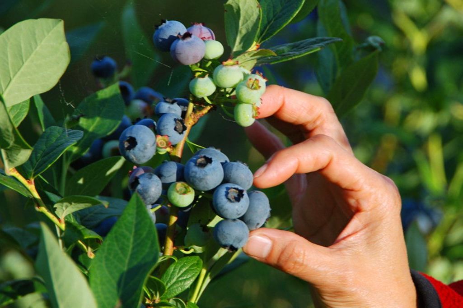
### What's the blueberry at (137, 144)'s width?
16 millimetres.

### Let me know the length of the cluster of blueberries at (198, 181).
60 millimetres.

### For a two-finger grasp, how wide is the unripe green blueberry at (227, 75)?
12 millimetres.

